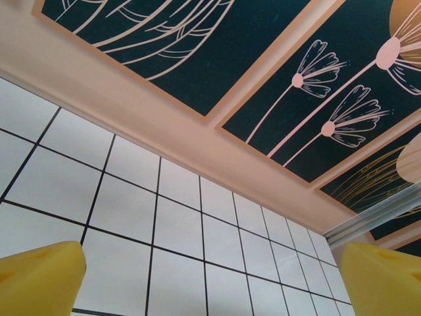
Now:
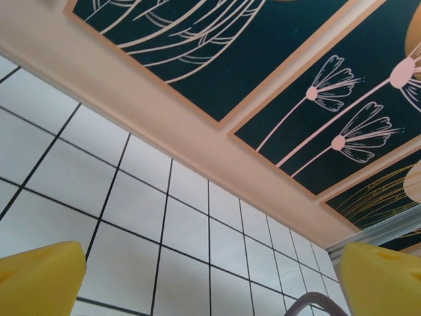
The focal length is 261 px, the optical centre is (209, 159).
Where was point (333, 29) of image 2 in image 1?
[314, 12]
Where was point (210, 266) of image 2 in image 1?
[205, 263]
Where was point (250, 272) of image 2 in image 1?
[247, 265]
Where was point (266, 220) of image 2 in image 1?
[261, 211]
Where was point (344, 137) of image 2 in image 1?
[333, 123]
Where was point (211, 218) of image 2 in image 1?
[204, 214]
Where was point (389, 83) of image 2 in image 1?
[375, 64]
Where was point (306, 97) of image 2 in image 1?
[292, 84]
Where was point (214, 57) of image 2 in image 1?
[194, 50]
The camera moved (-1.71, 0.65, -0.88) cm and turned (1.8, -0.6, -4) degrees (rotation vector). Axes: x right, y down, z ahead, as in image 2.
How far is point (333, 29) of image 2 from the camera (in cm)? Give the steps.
Match in image 1: (314, 12)
Lens distortion: small
Corrected for the turn = (314, 12) rotated by (-1.8, 0.6, 4) degrees = (325, 30)
Shift in x = 325 − 333 = -8 px, too small to triangulate
Depth by eye ≈ 41.8 cm
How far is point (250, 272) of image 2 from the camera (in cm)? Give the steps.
Match in image 1: (247, 265)
Lens distortion: small
Corrected for the turn = (247, 265) rotated by (-1.8, 0.6, 4) degrees = (242, 277)
Shift in x = 242 − 250 = -8 px, too small to triangulate
Depth by eye ≈ 50.2 cm
